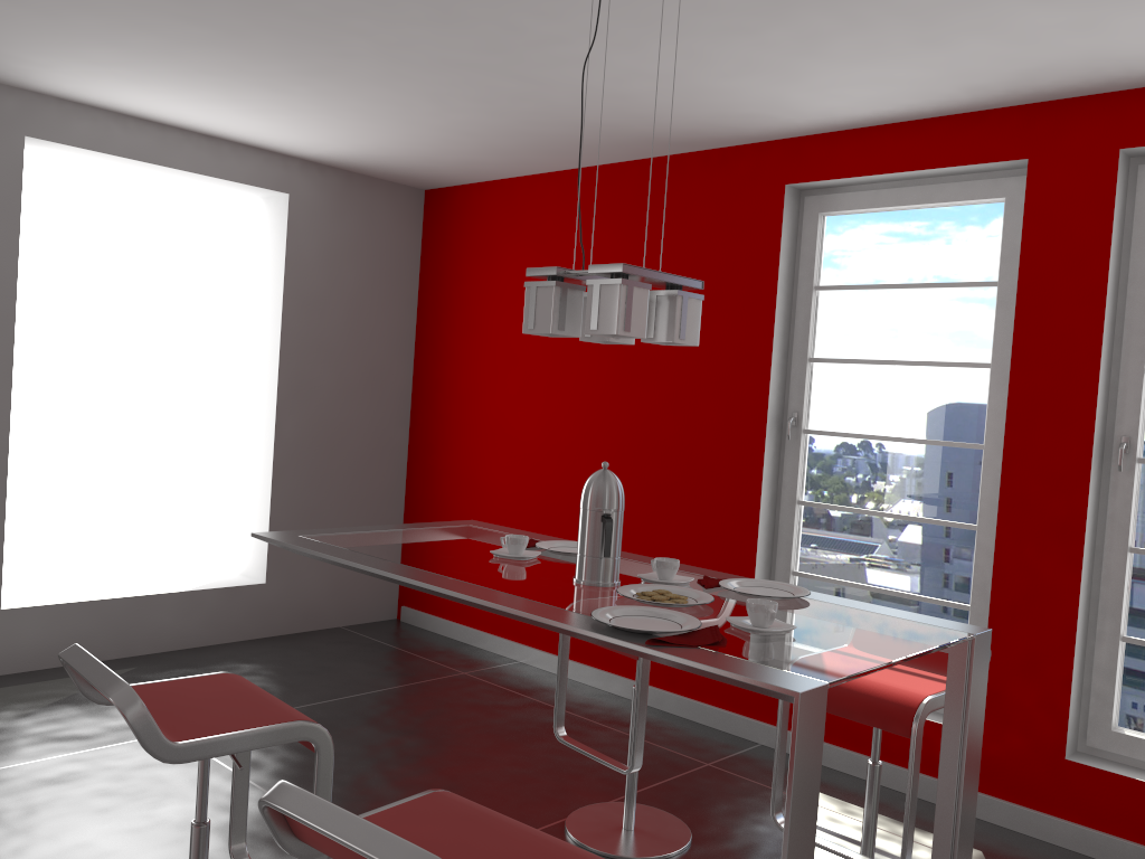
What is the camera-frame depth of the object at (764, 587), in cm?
235.4
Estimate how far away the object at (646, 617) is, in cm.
193.4
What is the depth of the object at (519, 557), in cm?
262.0
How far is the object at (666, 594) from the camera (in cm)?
218.9
